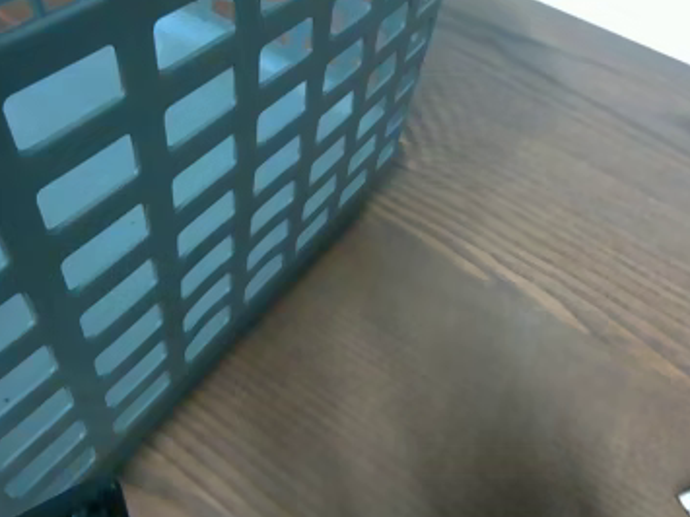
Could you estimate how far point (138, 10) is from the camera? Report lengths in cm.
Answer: about 13.4 centimetres
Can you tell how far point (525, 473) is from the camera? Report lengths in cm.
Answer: about 27.7 centimetres
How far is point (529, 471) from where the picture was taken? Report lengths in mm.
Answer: about 277 millimetres
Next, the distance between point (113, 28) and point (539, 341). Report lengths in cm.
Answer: about 25.9 centimetres
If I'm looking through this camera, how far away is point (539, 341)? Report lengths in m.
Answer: about 0.325 metres
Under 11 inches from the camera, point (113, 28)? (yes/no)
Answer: yes
